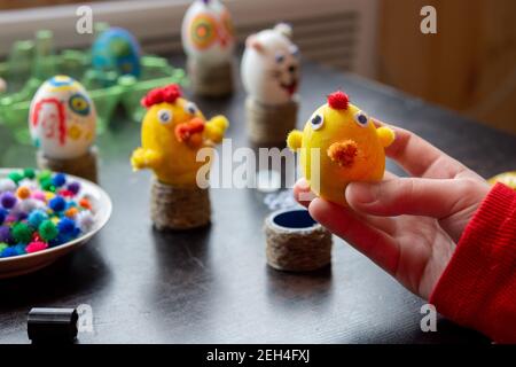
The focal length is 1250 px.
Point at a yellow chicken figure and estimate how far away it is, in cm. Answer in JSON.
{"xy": [339, 148], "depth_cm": 70.8}
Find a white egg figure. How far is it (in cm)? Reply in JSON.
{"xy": [62, 118], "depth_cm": 86.7}
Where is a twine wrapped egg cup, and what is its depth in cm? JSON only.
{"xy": [296, 241], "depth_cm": 78.0}
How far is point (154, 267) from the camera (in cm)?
79.2
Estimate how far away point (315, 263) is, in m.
0.79
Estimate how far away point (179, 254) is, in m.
0.81
